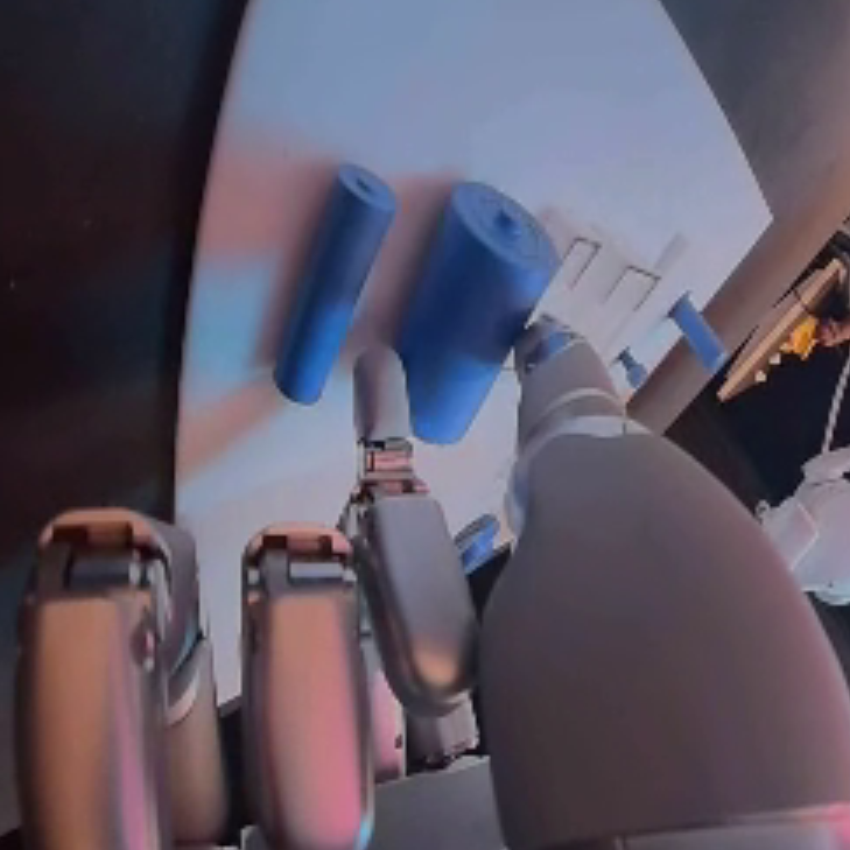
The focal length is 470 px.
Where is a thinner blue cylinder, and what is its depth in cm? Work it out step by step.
Location: (334, 281)
Edge pixels: (283, 394), (371, 176)
Size in pixels = √((371 - 283)² + (394 - 176)²) = 235 px
True size ≈ 4.7 cm
Distance = focal length × true size / size in pixels = 470 × 4.7 / 235 = 9.4 cm
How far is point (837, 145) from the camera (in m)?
0.281
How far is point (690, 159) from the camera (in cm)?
16.9
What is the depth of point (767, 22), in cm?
13.0
